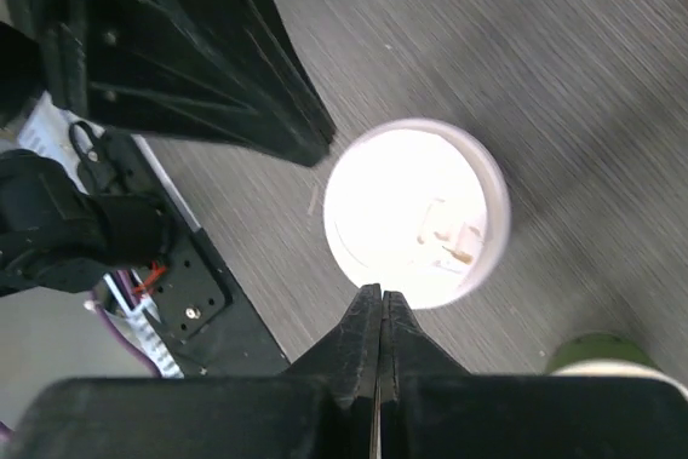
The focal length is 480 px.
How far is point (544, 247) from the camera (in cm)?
31.1
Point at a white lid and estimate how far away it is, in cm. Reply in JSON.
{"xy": [405, 210], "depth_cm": 21.6}
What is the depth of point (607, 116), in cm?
29.1
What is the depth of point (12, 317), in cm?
50.9
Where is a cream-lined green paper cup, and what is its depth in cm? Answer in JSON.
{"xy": [590, 355], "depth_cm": 22.5}
